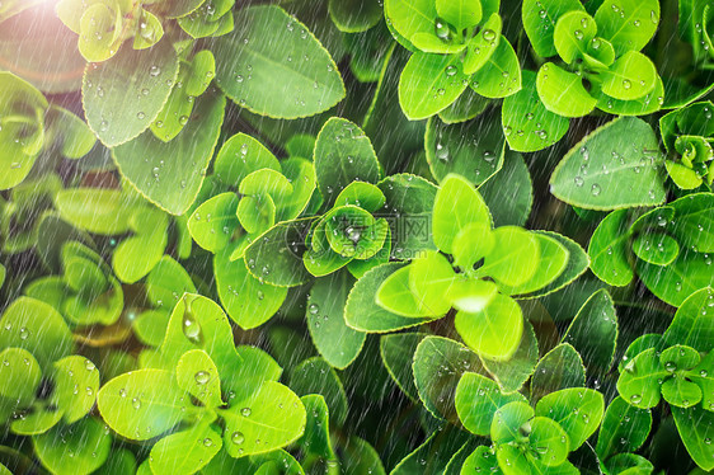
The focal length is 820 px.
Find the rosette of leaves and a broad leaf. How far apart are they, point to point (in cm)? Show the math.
Rosette of leaves: at (478, 271), depth: about 24.8 cm
Broad leaf: at (269, 53), depth: about 26.2 cm
Offset in the image plane: about 9.4 cm
Depth offset = 26.2 - 24.8 = 1.4 cm
Total distance = sqrt(offset in the image plane^2 + depth offset^2) = sqrt(9.4^2 + 1.4^2) = 9.5 cm
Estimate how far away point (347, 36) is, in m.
0.270
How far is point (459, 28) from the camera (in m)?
0.249
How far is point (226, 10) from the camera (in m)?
0.260
